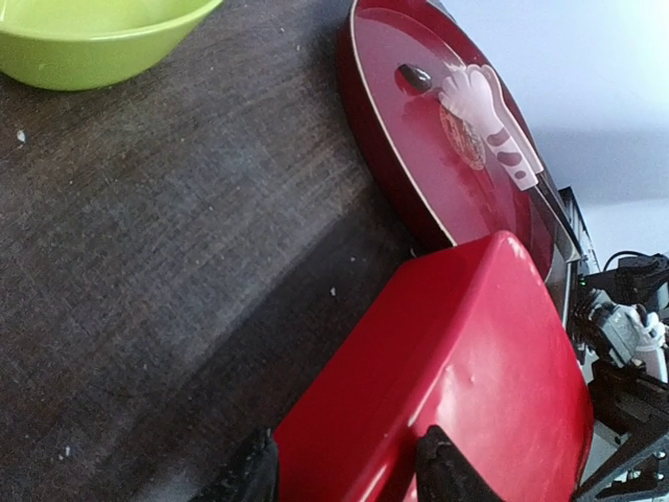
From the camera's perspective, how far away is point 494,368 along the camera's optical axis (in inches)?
4.55

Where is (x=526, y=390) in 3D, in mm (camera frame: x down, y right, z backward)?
(54, 77, -127)

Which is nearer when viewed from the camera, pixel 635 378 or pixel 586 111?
pixel 635 378

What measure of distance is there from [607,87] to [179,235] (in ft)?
1.983

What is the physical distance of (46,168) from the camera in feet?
0.306

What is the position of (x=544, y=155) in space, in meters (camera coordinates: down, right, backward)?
(-0.187, 0.354, -0.533)

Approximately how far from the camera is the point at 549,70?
0.432 m

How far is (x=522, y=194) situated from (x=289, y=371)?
11.74 inches

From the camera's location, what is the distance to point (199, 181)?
13.3cm

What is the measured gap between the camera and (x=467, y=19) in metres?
0.439

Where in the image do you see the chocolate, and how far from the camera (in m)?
[415, 75], 0.246 m

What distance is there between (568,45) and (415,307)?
0.527 m

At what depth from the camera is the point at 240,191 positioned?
0.145 m

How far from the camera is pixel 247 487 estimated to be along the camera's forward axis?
6.3cm

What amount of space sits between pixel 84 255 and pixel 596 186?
706 millimetres

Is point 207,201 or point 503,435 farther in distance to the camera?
point 207,201

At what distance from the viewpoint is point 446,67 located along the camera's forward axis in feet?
1.000

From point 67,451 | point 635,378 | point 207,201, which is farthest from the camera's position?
point 635,378
